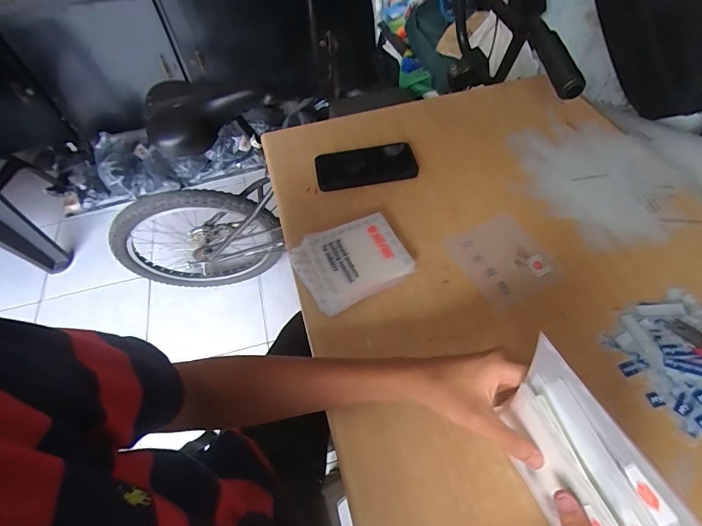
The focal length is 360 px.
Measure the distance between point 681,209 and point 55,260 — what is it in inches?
70.32

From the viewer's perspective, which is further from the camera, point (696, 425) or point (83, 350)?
point (696, 425)

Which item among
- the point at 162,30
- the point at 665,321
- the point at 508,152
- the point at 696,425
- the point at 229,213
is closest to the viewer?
the point at 696,425

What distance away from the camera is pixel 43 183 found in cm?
149.9

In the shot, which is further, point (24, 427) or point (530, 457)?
point (530, 457)

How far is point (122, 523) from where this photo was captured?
220 millimetres

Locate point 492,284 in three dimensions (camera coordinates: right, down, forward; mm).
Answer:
(176, 26, 449)

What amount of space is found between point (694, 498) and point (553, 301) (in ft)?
0.678

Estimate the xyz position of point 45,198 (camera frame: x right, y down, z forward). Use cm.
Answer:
(-124.5, -26.4, 147.7)

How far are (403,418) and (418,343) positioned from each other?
8.4cm

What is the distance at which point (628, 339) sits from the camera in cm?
39.6

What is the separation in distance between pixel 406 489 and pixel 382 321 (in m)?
0.169

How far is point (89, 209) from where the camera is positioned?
5.092 ft

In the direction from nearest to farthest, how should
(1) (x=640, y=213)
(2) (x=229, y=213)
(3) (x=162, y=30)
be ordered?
(1) (x=640, y=213)
(2) (x=229, y=213)
(3) (x=162, y=30)

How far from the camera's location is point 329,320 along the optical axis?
42.6 centimetres

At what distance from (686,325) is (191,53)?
1.852m

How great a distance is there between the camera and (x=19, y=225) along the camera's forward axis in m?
1.234

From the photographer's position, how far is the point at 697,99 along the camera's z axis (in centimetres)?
66.4

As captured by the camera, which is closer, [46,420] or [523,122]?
[46,420]

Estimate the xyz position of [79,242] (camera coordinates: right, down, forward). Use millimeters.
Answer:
(-1132, -86, 1508)

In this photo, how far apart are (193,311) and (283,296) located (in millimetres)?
334

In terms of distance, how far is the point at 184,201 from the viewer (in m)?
0.917

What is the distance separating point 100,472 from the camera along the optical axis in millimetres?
223
